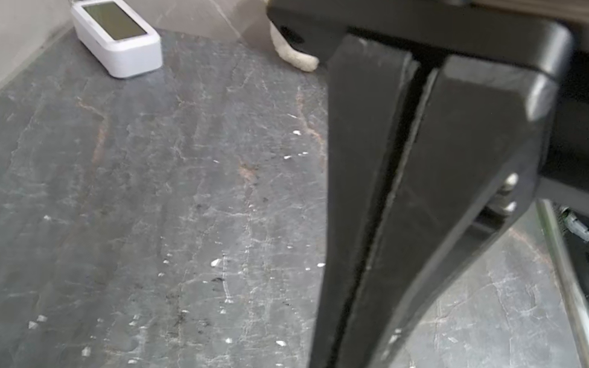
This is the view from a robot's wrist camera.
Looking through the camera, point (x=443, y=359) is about 14.0 inches away.
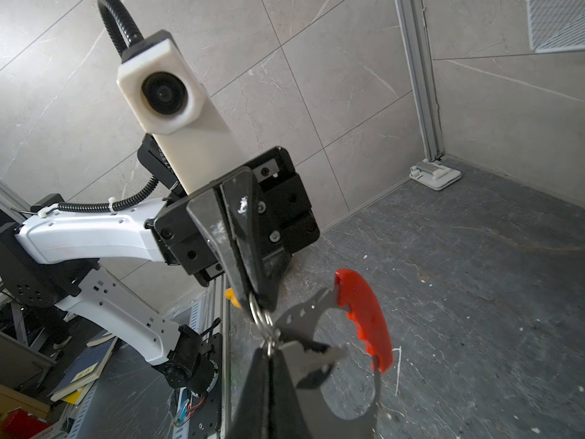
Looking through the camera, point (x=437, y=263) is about 19.6 inches away.
